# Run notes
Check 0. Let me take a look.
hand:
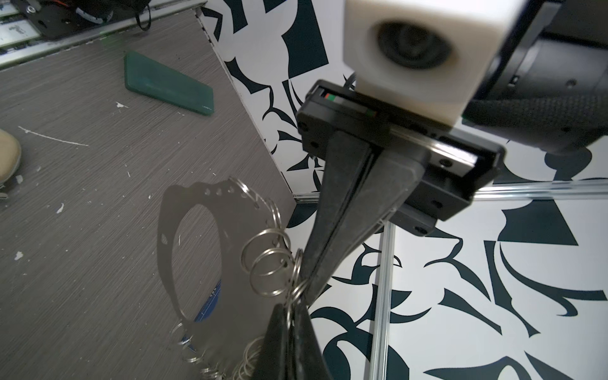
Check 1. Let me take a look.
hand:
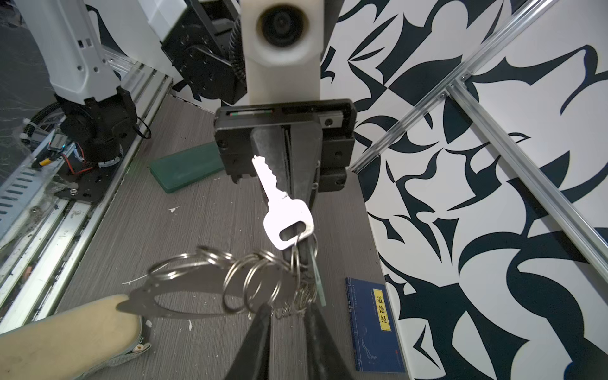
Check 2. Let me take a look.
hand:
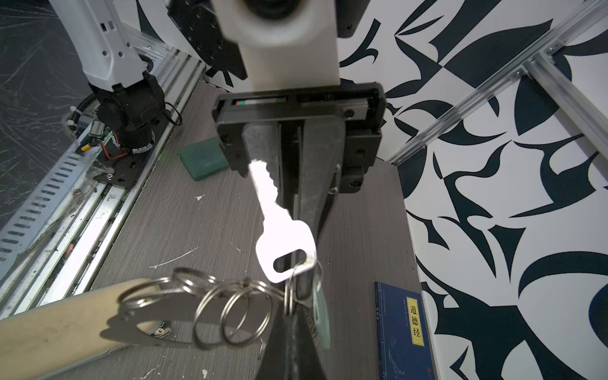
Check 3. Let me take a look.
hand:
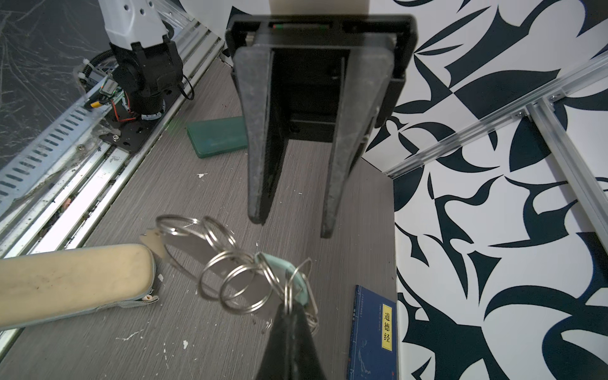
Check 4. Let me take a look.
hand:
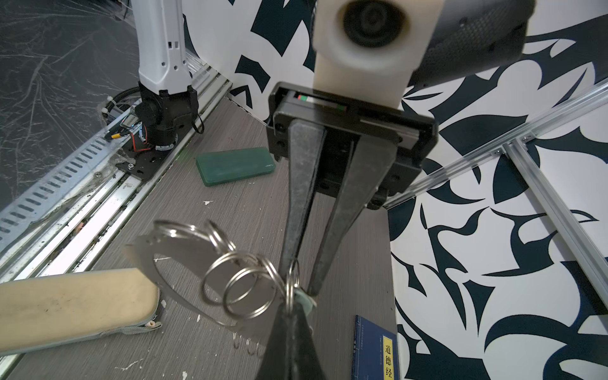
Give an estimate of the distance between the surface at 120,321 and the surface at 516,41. Approx. 465 mm
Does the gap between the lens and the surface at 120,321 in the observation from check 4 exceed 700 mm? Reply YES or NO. NO
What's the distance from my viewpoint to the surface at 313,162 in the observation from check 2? Approx. 108 mm
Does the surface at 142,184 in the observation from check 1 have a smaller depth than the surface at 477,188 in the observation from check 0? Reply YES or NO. NO
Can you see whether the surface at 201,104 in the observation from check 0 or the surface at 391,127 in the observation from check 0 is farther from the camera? The surface at 201,104 in the observation from check 0
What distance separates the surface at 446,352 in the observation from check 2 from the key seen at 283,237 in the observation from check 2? Approx. 661 mm
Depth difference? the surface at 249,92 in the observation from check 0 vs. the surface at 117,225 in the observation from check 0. Approx. 344 mm
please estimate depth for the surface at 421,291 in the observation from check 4 Approx. 631 mm
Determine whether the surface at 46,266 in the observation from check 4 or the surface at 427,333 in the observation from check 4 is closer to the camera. The surface at 46,266 in the observation from check 4
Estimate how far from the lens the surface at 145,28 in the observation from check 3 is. Approx. 297 mm
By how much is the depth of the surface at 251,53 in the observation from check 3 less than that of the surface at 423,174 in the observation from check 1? 555 mm
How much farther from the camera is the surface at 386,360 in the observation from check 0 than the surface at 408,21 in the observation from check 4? 420 mm
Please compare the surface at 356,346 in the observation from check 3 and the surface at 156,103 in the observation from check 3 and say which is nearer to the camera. The surface at 156,103 in the observation from check 3
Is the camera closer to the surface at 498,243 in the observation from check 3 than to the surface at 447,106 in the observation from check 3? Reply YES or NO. YES
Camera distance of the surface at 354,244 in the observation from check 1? Approx. 662 mm
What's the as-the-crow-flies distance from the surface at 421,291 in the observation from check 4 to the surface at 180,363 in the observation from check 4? Approx. 637 mm
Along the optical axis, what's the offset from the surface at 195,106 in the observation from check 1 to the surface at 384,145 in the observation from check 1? Approx. 136 mm
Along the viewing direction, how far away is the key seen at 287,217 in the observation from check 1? Approx. 110 mm
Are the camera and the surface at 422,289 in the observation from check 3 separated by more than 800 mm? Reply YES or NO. NO
